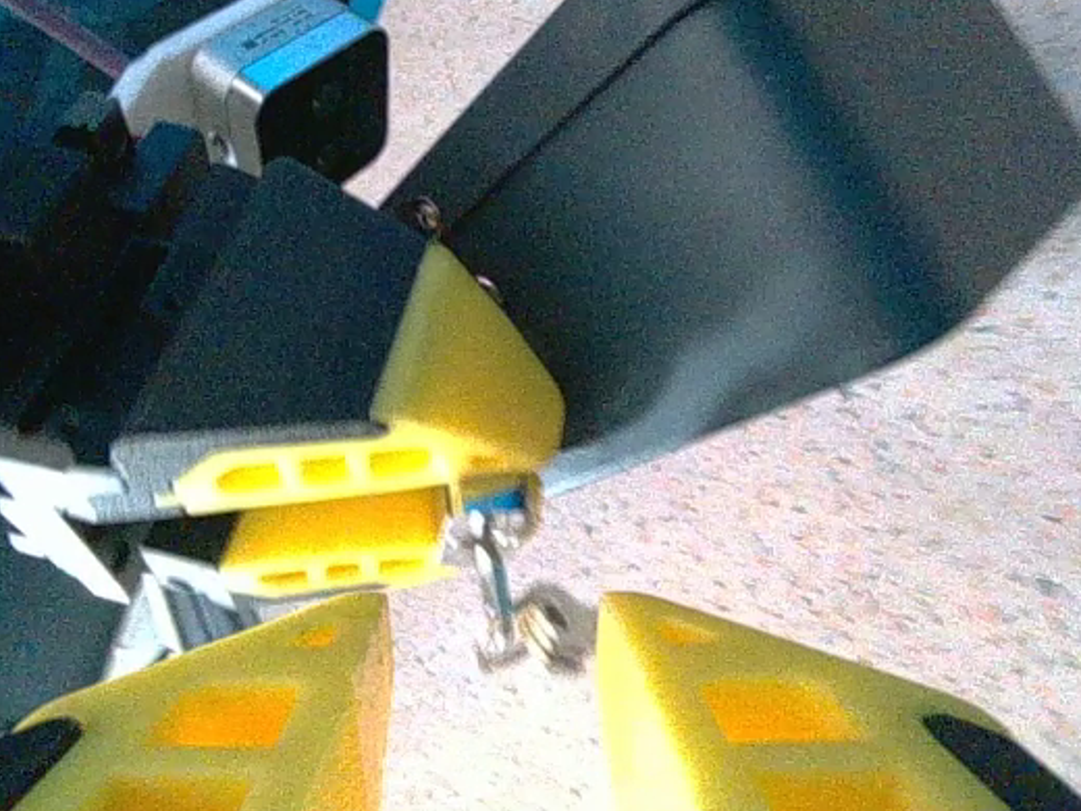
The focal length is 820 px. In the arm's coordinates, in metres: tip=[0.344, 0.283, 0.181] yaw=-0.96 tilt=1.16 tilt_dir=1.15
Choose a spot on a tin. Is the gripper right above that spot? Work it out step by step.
Tin: at (749, 177)
Spot straight below the gripper: (1042, 673)
Gap right in the image ≈ 0.027 m, ignoring height (the point only appears left of the landing spot because of the viewpoint)
Gap up in the image ≈ 0.060 m
Image right, in the arm's axes = (cos(yaw), sin(yaw)) = (cos(-0.96), sin(-0.96)) = (0.574, -0.819)
Image up, in the arm's axes = (-sin(yaw), cos(yaw)) = (0.819, 0.574)
Move = gap right × image right + gap up × image up = 0.027 × (0.574, -0.819) + 0.060 × (0.819, 0.574) = (0.065, 0.012) m
Target = tip + move = (0.344, 0.283) + (0.065, 0.012) = (0.409, 0.295) m
Length of the move = √(0.065² + 0.012²) = 0.066 m
Lined up (within 0.02 m)? 0.066 ≥ 0.02, so no
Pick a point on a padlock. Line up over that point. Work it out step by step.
Padlock: at (495, 577)
Spot straight below the gripper: (1042, 673)
Gap right in the image ≈ -0.041 m
Gap up in the image ≈ 0.014 m
Image right, in the arm's axes = (cos(yaw), sin(yaw)) = (cos(-0.96), sin(-0.96)) = (0.574, -0.819)
Image up, in the arm's axes = (-sin(yaw), cos(yaw)) = (0.819, 0.574)
Move = gap right × image right + gap up × image up = -0.041 × (0.574, -0.819) + 0.014 × (0.819, 0.574) = (-0.012, 0.042) m
Target = tip + move = (0.344, 0.283) + (-0.012, 0.042) = (0.332, 0.325) m
Length of the move = √((-0.012)² + 0.042²) = 0.044 m
Lined up before the move (within 0.02 m)? 0.044 ≥ 0.02, so no
